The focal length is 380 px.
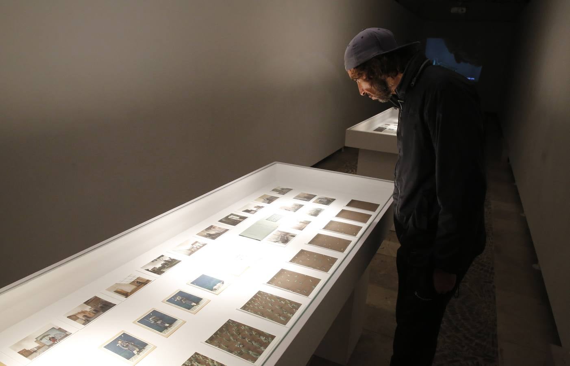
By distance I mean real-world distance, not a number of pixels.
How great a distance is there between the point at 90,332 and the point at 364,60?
130cm

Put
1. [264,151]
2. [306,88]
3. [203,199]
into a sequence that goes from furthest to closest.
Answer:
[306,88] > [264,151] > [203,199]

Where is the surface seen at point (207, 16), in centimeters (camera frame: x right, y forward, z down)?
(-66, 321, -140)

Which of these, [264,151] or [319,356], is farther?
[264,151]

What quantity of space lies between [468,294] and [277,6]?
11.4 feet

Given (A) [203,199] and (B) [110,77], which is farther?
(B) [110,77]

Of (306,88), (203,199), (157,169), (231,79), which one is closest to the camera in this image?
(203,199)

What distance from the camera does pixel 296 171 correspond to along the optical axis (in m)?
2.45

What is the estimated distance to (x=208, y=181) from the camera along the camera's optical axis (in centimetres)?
355

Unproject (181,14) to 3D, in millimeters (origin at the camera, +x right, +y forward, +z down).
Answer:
(-798, 2914, -1291)

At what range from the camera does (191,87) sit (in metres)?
3.14

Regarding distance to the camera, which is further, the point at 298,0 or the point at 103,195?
the point at 298,0

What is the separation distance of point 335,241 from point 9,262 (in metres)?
1.76

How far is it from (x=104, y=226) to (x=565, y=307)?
2994mm

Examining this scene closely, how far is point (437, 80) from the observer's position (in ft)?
4.39

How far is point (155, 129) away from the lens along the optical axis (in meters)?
2.82

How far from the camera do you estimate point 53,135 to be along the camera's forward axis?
7.00ft

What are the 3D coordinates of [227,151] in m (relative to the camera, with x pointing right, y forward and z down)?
(-0.57, 3.76, -0.31)

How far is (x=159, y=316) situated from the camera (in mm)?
1169

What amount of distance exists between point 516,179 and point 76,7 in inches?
225

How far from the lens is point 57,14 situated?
6.81 ft

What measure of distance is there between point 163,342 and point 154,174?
6.56 feet

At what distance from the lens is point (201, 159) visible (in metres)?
3.39
